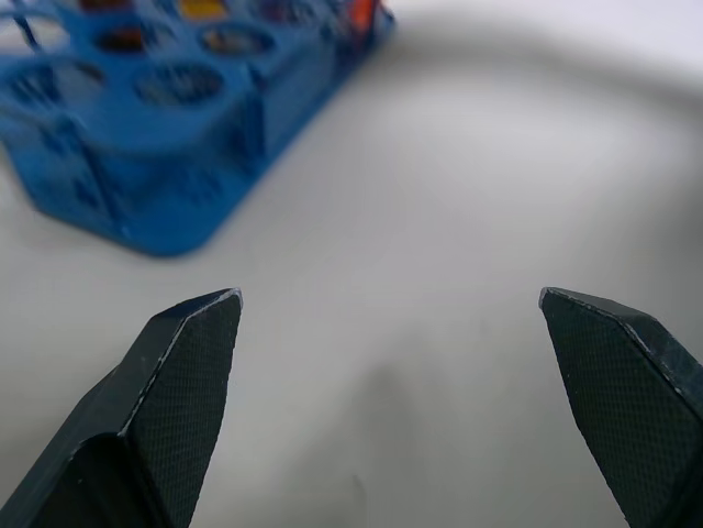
What's the depth to the spot at 100,136 in millimeters? 132 millimeters
Along the viewing direction, how far away is the spot at 159,340 in millimeters? 69 millimeters
does the camera sit more than 60 millimeters from the spot at 82,140 yes
By what amount is the spot at 475,326 deeper than the spot at 192,363 in millimeters? 64 millimeters
Does the spot at 173,76 fall at a range of less than 64 millimeters from the camera? no
